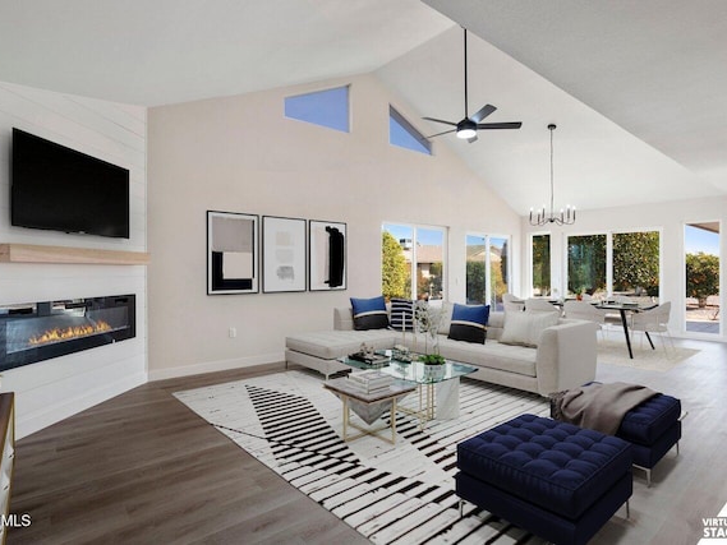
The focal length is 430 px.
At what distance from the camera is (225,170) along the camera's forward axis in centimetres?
549

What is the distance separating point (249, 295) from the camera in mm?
5727

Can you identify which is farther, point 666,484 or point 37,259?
point 37,259

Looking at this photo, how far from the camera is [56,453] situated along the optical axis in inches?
117

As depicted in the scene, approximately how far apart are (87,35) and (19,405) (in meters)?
2.77

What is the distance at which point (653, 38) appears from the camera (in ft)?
8.93

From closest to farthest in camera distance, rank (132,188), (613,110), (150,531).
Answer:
(150,531)
(613,110)
(132,188)

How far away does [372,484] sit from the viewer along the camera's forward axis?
2617mm

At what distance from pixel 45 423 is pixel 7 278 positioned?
1.22 meters

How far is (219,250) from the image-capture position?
5.42 m

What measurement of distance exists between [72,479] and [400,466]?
2.08 m

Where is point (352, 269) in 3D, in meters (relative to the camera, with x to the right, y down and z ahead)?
(-0.19, -0.04, 6.87)

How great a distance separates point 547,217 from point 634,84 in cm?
666

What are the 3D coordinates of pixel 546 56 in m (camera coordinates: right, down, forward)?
(1.27, -1.50, 3.03)

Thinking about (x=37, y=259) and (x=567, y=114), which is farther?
(x=567, y=114)

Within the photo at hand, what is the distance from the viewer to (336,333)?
564cm

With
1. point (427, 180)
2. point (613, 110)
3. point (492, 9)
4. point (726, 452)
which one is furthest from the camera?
point (427, 180)

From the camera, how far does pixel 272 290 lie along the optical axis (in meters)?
5.88

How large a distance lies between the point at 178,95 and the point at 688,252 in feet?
29.0

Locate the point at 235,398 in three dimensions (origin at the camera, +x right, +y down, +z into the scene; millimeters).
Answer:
(-1280, 1263, 4246)

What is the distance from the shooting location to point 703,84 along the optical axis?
331cm

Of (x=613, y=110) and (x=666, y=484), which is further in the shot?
(x=613, y=110)

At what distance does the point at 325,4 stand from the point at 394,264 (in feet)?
15.5
